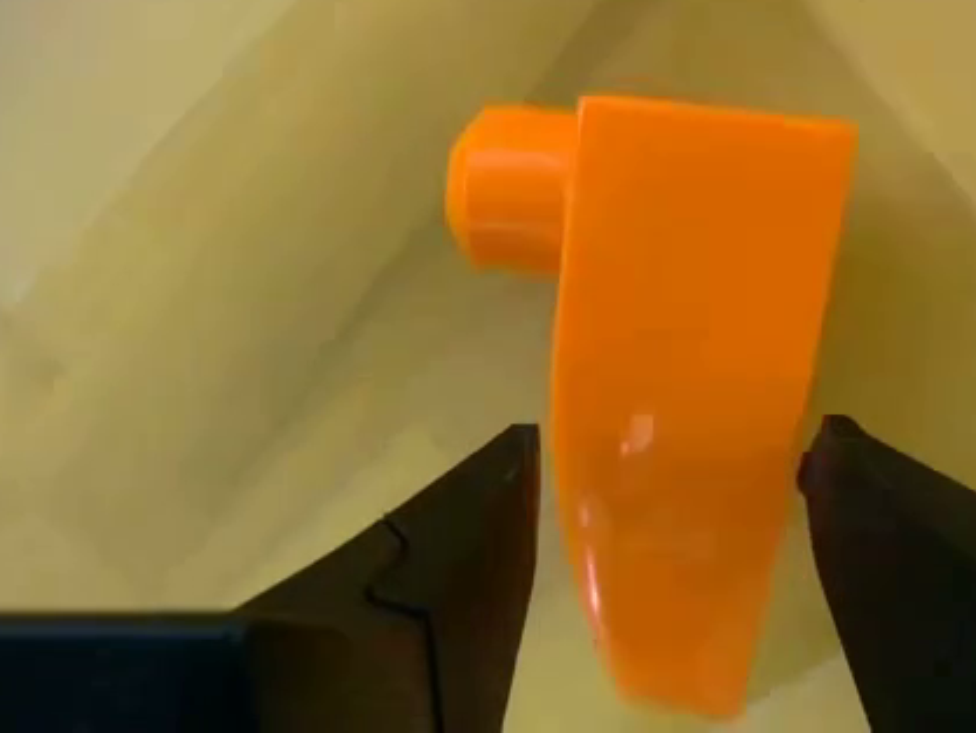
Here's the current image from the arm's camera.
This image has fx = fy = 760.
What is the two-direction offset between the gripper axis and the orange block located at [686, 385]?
Right 0.1cm, up 1.2cm
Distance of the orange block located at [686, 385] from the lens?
10.1cm
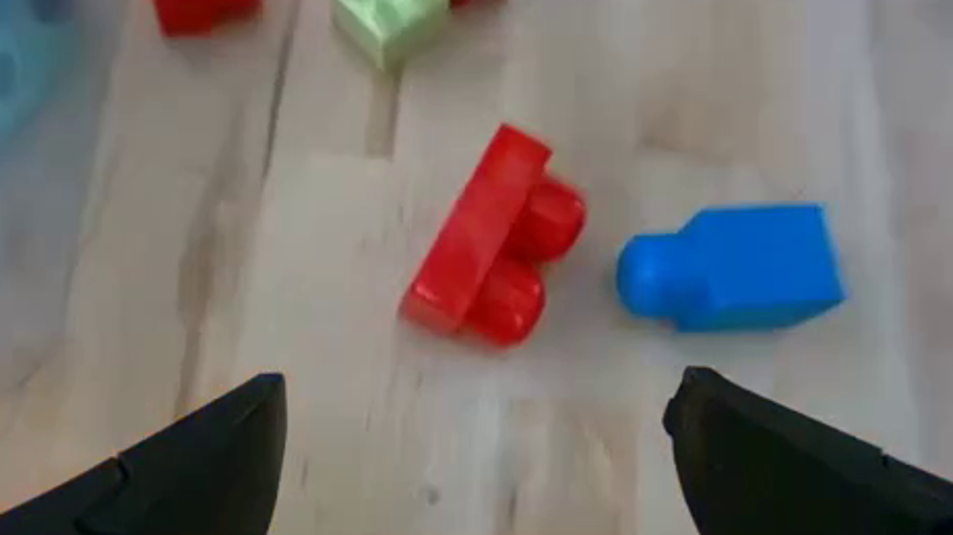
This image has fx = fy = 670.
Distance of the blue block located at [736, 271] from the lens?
19.5cm
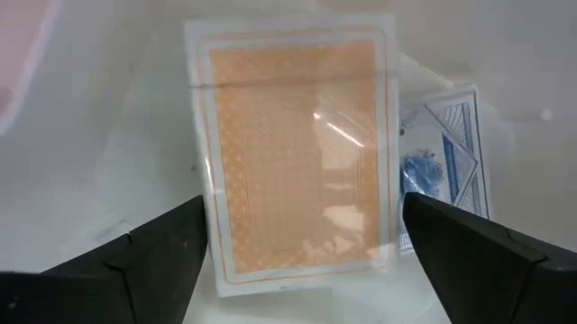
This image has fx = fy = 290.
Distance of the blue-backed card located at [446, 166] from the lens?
12.8cm
